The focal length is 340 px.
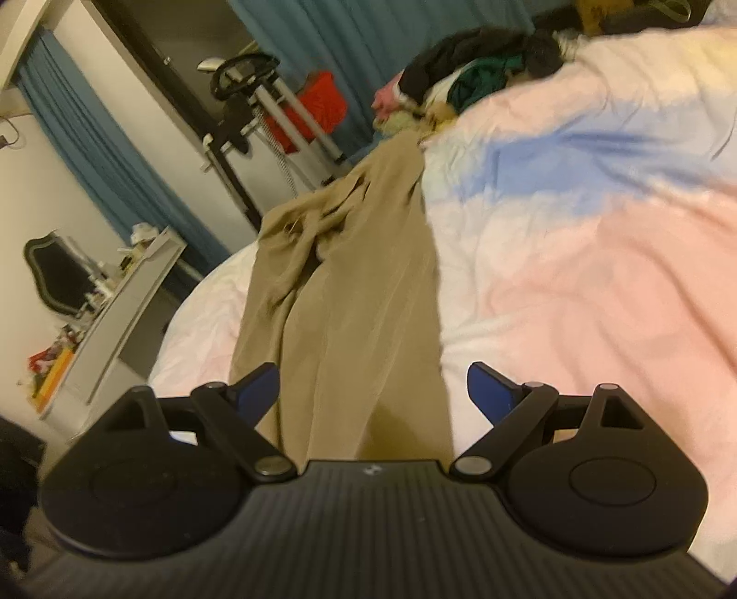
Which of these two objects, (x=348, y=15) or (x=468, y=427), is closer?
(x=468, y=427)

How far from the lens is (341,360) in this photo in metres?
0.30

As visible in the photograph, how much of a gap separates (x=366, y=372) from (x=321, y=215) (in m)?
0.29

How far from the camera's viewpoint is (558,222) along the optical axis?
10.58 inches

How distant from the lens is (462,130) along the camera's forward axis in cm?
47.9

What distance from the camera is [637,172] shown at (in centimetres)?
24.0

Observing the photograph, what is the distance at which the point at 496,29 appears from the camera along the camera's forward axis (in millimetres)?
826

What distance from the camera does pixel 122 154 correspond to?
1494mm

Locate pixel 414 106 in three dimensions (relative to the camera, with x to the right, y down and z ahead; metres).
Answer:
(0.141, -0.635, 1.077)

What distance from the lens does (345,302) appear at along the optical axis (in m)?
0.34

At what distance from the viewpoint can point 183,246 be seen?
1736 mm

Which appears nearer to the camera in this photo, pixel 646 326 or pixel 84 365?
pixel 646 326

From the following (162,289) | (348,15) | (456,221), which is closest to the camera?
(456,221)

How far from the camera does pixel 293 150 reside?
1.18 meters

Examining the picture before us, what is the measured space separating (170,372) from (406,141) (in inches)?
22.07

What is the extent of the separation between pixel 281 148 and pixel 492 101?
885 mm

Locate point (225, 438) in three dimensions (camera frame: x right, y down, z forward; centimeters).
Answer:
(-3.3, 3.3, 6.5)

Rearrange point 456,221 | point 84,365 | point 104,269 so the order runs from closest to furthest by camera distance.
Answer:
point 456,221 < point 84,365 < point 104,269

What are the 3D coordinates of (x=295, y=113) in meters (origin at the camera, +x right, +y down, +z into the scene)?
(-0.286, -0.634, 1.109)

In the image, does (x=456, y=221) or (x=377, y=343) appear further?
(x=456, y=221)

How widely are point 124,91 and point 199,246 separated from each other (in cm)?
110.3

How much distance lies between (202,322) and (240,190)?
2.493ft

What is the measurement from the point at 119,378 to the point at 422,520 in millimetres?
1424
